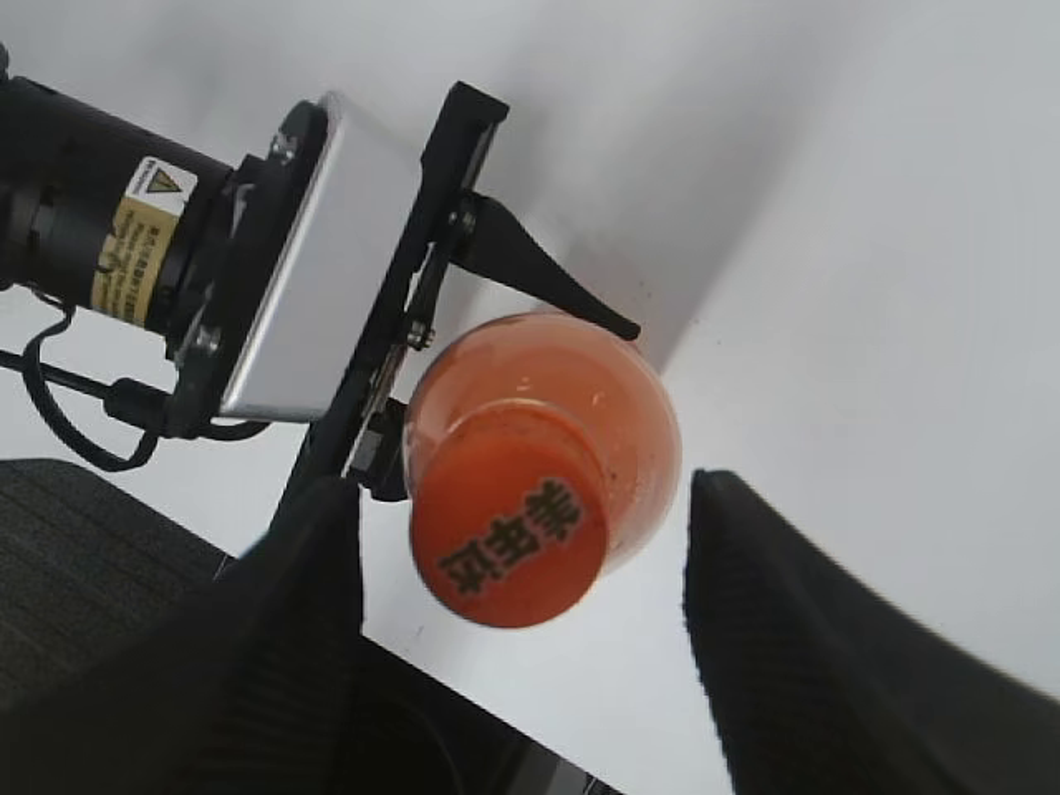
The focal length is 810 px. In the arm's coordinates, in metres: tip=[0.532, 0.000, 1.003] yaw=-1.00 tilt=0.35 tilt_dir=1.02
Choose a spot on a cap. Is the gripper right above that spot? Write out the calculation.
Cap: pixel (510, 522)
Going straight down, the gripper lands at: (526, 537)
Gap right in the picture ~ -0.001 m
Gap up in the picture ~ 0.006 m
Picture right, in the arm's axes = (cos(yaw), sin(yaw)) = (cos(-1.00), sin(-1.00)) = (0.540, -0.841)
Picture up, in the arm's axes = (-sin(yaw), cos(yaw)) = (0.841, 0.540)
Move = gap right * picture right + gap up * picture up = -0.001 * (0.540, -0.841) + 0.006 * (0.841, 0.540) = (0.005, 0.004) m
Target = tip + move = (0.532, 0.000) + (0.005, 0.004) = (0.537, 0.004) m
Distance to move = sqrt(0.005**2 + 0.004**2) = 0.006 m
Lined up (within 0.02 m)? 0.006 < 0.02, so yes
